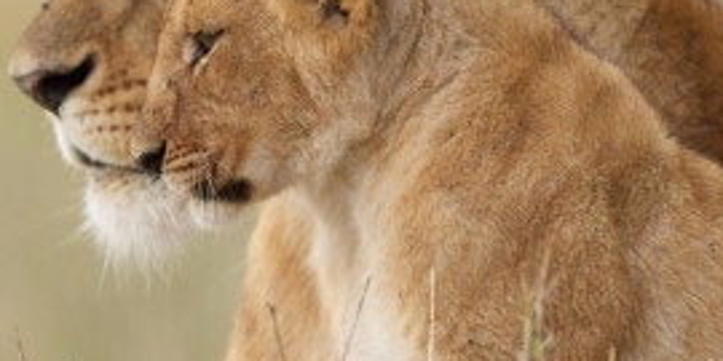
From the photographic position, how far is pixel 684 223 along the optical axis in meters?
9.01

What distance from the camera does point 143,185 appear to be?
914 cm

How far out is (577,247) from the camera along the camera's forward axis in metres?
8.64

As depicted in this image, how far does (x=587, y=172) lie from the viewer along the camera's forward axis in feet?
28.8

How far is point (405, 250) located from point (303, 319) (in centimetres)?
150

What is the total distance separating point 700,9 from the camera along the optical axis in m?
11.1

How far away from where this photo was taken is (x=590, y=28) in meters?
10.8

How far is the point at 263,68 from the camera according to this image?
8.76 m

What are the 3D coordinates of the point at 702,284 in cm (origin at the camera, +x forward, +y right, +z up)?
(893, 45, -14)

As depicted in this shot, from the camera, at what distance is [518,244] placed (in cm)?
857

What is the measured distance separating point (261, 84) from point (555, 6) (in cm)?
212

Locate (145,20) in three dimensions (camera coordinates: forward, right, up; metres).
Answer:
(10.02, -0.32, 0.24)

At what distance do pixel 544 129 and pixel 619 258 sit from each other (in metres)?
0.21

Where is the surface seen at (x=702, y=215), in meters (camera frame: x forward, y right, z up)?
(9.08, 0.46, -0.05)

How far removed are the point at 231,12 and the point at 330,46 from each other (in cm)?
19

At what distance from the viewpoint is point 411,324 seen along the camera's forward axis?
8568mm

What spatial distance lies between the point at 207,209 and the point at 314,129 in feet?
0.78

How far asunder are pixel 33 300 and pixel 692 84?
7968 mm
